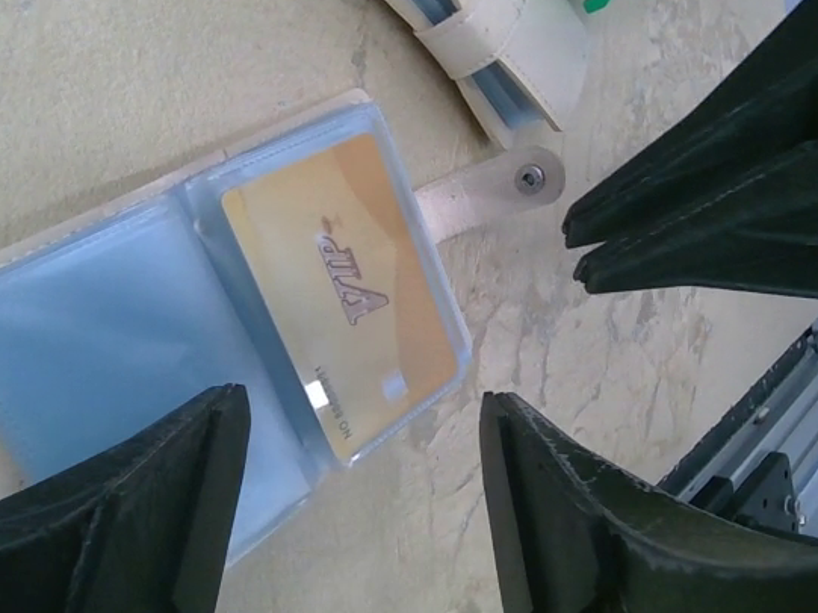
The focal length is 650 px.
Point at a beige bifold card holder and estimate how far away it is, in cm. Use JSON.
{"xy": [251, 276], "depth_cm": 17.7}
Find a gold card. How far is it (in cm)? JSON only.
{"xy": [313, 215], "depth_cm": 18.8}
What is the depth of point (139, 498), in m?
0.085
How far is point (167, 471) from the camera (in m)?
0.096
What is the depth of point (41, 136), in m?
0.158
